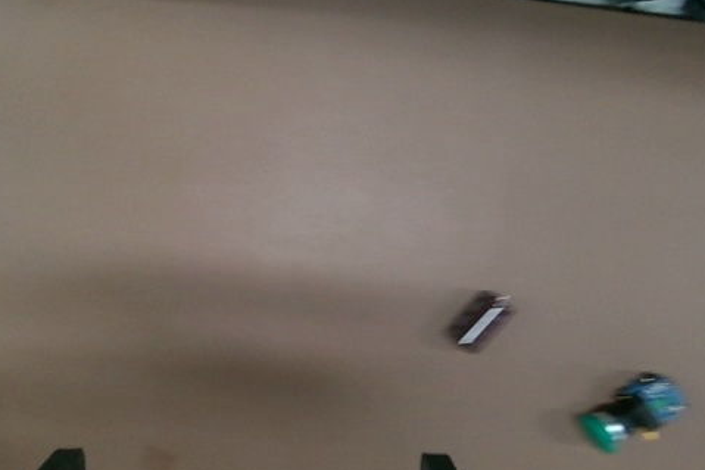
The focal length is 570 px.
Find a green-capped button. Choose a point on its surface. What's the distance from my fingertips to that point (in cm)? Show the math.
Where the fingertips would meet: at (257, 464), depth: about 16.4 cm
Green-capped button: at (627, 408), depth: about 48.6 cm
Forward = object depth - fingertip depth = 48.6 - 16.4 = 32.2 cm
Right of the fingertips: about 29.7 cm
Down from the fingertips: about 7.1 cm
Straight-line distance = sqrt(forward^2 + right^2 + down^2) = sqrt(32.2^2 + 29.7^2 + 7.1^2) = 44.4 cm
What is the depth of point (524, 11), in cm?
49.6
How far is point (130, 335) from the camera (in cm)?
52.1
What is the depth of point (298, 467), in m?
0.520
